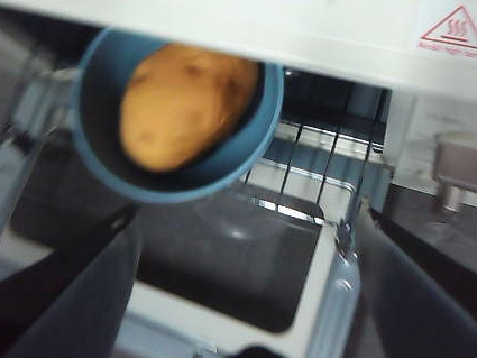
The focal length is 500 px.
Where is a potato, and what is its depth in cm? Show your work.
Location: (187, 93)
Endpoints: (124, 95), (235, 125)
Span in pixels = sqrt((235 - 124)**2 + (125 - 95)**2) = 115 px
Real span ~ 5.9 cm
Depth = focal length * real span / span in pixels = 500 * 5.9 / 115 = 25.7 cm
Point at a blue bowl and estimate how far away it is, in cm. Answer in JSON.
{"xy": [108, 64], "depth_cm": 29.4}
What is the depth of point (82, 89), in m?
0.286
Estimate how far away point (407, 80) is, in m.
0.174
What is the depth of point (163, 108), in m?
0.246
